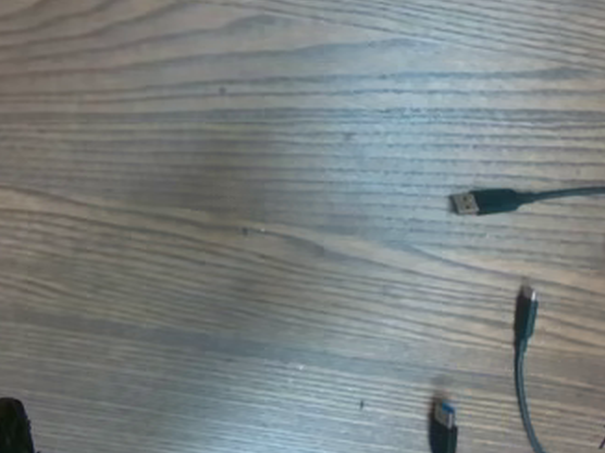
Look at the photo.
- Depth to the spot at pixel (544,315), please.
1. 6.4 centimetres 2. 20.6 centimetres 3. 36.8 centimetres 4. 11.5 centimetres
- 3
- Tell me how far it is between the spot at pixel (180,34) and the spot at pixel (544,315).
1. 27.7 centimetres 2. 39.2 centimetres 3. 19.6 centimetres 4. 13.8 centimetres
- 1
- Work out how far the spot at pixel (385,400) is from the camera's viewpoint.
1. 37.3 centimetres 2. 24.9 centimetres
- 1
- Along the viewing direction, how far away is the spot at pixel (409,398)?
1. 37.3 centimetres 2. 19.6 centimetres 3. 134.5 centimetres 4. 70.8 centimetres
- 1
